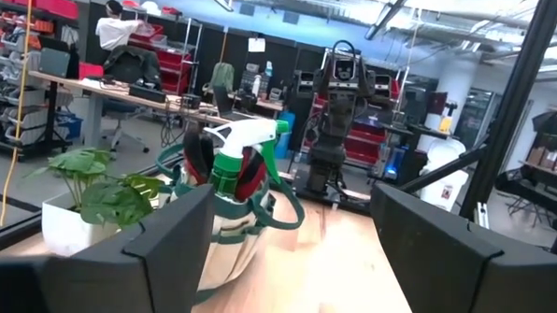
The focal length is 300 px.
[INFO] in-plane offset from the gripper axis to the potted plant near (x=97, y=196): 8.0 inches to the left; 4.4 inches down
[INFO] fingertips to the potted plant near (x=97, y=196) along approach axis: 7.9 inches
